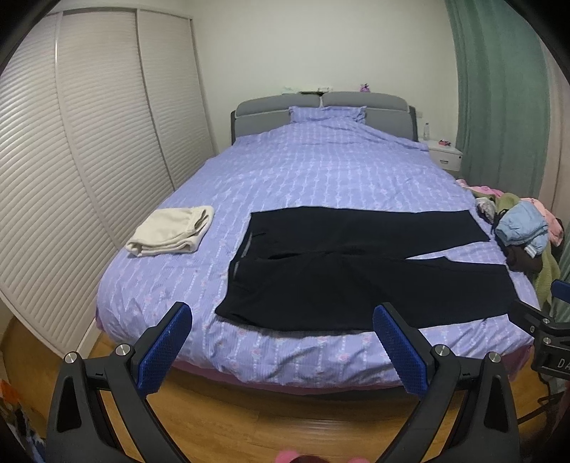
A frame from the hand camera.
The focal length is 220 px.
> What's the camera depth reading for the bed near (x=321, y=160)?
The bed near (x=321, y=160) sits about 1176 millimetres away.
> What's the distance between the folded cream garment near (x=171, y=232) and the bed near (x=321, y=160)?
My estimate is 876 millimetres.
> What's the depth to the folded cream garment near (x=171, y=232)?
Approximately 758 millimetres.
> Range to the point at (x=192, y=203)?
990 millimetres, roughly.
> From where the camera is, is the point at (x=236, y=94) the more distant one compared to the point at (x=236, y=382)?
Yes.
